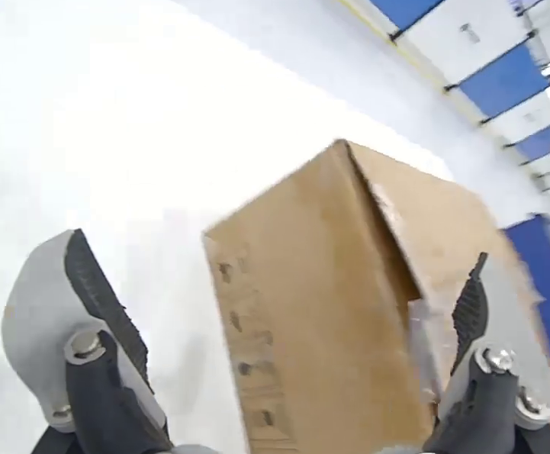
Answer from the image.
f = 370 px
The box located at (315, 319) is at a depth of 235 millimeters.
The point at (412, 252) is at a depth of 218 millimeters.
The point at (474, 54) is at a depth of 4046 millimeters.
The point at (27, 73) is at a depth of 275 millimeters.
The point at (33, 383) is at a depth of 77 millimeters.
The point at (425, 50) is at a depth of 3913 millimeters.
